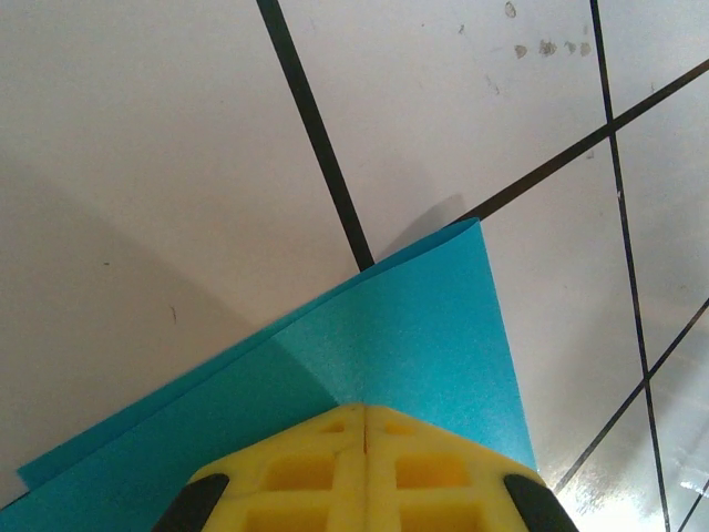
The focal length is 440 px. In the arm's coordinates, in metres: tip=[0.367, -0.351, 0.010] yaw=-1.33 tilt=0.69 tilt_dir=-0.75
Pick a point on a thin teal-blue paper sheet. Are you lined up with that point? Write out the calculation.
Thin teal-blue paper sheet: pixel (407, 337)
Where the gripper would land if lowered straight down: (356, 426)
Offset right in the picture ≈ 0.012 m
Offset up in the picture ≈ 0.019 m
Picture right, in the arm's axes = (cos(yaw), sin(yaw)) = (cos(-1.33), sin(-1.33)) = (0.238, -0.971)
Picture up, in the arm's axes = (-sin(yaw), cos(yaw)) = (0.971, 0.238)
Move = offset right * picture right + offset up * picture up = 0.012 * (0.238, -0.971) + 0.019 * (0.971, 0.238) = (0.021, -0.007) m
Target = tip + move = (0.367, -0.351) + (0.021, -0.007) = (0.388, -0.358) m
Distance to move = sqrt(0.021^2 + (-0.007)^2) = 0.022 m
Lined up (within 0.02 m)? 0.022 >= 0.02, so no
